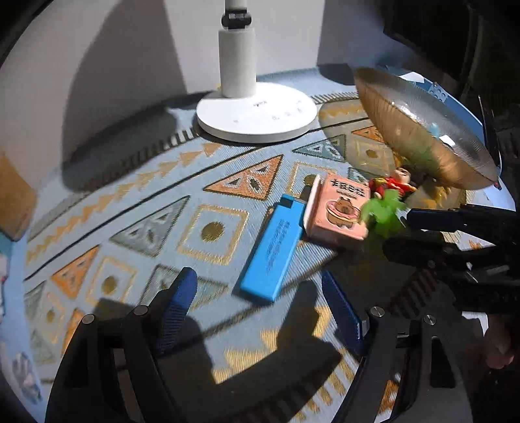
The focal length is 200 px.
Rotate the picture 90 degrees anticlockwise: which edge, bottom or top, is the green toy now closer to?
(A) top
(B) bottom
A
To set a cup down right next to the green toy, which side of the image should it go on, right or left?
(A) left
(B) right
B
